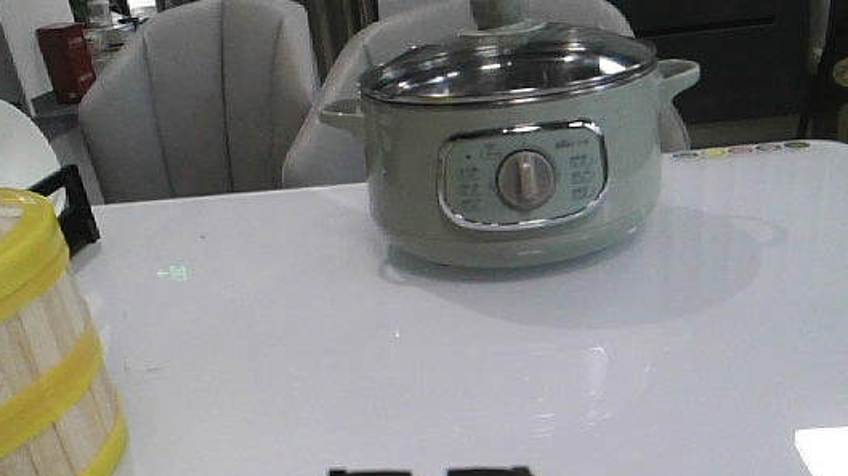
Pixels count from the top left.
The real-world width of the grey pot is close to 25.3 centimetres.
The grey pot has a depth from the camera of 54.2 centimetres.
